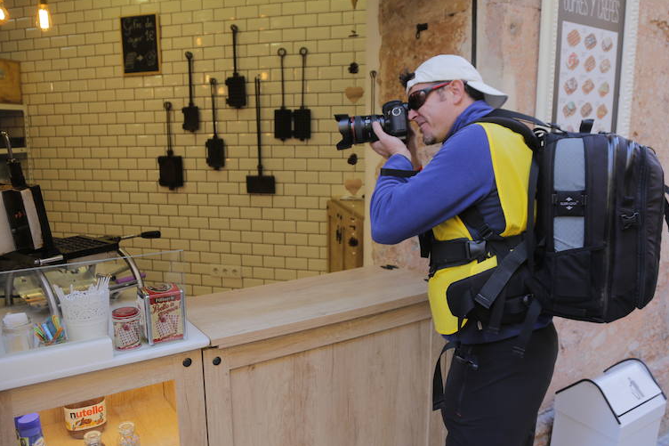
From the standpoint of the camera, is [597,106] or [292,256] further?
[292,256]

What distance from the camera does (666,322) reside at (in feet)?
10.8

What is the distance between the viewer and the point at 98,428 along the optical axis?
1.76 meters

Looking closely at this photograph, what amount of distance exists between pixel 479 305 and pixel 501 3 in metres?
1.24

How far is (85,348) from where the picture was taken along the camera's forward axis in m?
1.48

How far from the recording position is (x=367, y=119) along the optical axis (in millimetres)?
1775

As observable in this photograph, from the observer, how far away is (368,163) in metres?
2.57

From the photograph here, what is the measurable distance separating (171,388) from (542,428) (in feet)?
6.12

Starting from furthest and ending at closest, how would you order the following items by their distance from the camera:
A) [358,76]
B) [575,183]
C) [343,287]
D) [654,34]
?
[358,76] > [654,34] > [343,287] > [575,183]

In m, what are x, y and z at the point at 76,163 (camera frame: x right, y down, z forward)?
(-2.38, -0.55, 4.93)

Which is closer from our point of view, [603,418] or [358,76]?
[603,418]

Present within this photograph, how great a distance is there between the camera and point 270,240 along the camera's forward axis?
14.7ft

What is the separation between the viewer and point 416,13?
2347 millimetres

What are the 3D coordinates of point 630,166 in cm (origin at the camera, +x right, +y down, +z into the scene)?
(82, -16, 154)

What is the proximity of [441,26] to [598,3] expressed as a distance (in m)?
0.77

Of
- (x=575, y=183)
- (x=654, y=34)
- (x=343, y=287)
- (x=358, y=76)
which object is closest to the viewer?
(x=575, y=183)

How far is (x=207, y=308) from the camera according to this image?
198 cm

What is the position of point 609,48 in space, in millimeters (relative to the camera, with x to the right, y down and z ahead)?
(1266, -803, 2552)

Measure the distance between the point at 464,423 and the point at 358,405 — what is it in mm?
465

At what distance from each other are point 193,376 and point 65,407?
45 cm

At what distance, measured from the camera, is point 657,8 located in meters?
2.79

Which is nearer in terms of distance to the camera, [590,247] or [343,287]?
[590,247]

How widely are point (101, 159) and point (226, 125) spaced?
4.33 feet
